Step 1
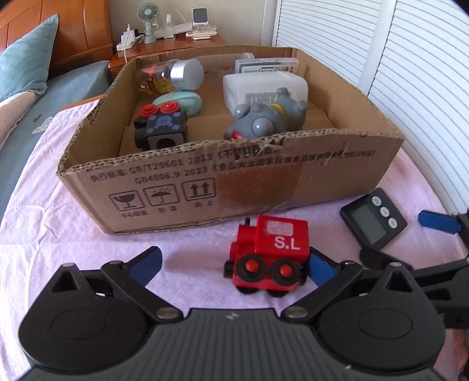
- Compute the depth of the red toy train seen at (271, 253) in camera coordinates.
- Around 11.6cm
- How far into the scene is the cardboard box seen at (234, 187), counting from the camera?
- Around 13.9cm
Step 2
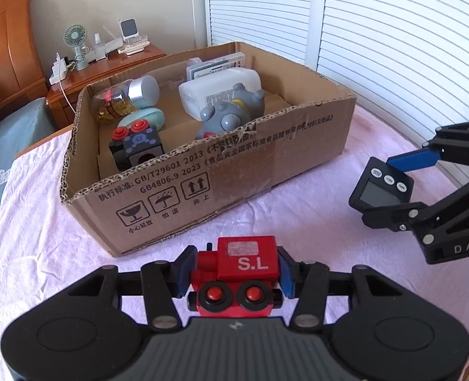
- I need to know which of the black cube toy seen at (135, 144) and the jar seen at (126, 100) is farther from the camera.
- The jar
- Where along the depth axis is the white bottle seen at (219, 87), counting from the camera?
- Around 25.0cm
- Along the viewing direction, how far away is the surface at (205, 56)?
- Around 33.5cm
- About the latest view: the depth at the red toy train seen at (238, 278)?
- Around 12.1cm
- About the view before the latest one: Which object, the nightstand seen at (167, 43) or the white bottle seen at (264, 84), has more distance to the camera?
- The nightstand
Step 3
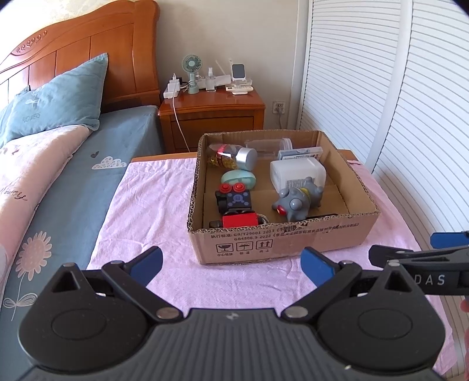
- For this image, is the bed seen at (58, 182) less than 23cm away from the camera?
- No
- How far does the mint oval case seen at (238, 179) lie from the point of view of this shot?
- Around 36.7cm
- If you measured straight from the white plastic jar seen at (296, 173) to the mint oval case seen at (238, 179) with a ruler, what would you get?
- Around 9.7cm
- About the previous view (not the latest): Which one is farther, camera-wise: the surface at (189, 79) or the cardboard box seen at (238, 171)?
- The surface at (189, 79)
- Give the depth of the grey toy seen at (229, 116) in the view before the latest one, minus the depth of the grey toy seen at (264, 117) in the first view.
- 4.1cm
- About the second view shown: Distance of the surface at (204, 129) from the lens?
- Around 22.7cm
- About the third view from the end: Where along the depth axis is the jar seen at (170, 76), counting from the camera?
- Around 22.2cm
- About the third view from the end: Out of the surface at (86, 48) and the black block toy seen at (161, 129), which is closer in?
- The black block toy seen at (161, 129)
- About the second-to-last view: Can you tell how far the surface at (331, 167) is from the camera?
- Around 24.2cm
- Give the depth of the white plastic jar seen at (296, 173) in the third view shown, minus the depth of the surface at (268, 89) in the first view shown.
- 14.0cm
